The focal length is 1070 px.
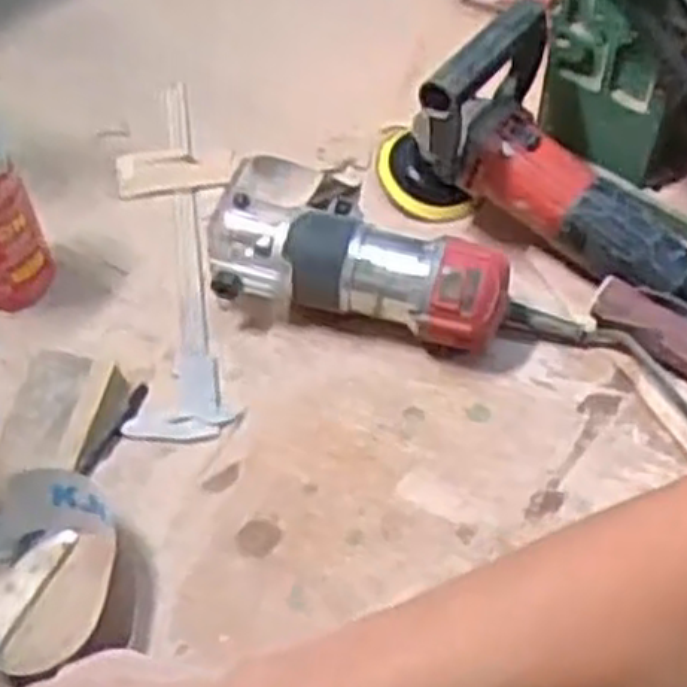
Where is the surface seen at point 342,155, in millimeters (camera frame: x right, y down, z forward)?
(0, -158, 922)

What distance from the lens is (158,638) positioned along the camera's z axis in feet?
2.177

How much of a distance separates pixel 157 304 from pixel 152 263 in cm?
4.2

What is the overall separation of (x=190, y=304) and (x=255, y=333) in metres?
0.056

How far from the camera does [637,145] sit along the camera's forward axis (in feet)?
2.774

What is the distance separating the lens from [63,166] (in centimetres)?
92.5

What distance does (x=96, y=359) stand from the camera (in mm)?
782

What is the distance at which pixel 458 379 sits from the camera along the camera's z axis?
0.785m

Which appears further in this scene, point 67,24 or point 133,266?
point 67,24

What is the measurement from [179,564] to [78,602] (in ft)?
0.213

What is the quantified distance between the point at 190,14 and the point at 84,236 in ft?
1.116

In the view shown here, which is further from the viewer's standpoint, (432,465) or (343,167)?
(343,167)

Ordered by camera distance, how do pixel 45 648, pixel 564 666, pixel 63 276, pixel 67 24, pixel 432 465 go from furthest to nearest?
pixel 67 24
pixel 63 276
pixel 432 465
pixel 45 648
pixel 564 666

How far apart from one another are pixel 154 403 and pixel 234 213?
5.80 inches

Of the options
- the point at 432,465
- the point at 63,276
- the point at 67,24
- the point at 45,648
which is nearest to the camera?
the point at 45,648

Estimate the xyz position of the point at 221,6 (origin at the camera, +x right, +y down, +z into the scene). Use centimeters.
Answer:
(-11.8, -33.0, 109.5)

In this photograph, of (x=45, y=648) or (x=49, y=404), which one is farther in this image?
(x=49, y=404)

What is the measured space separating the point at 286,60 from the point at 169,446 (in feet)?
1.631

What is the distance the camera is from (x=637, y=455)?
29.08 inches

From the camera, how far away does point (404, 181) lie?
0.883 m

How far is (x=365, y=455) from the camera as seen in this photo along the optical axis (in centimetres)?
74.5

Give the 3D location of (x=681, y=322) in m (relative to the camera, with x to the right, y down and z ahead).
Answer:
(0.245, -0.015, 0.757)

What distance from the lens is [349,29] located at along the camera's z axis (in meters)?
1.079
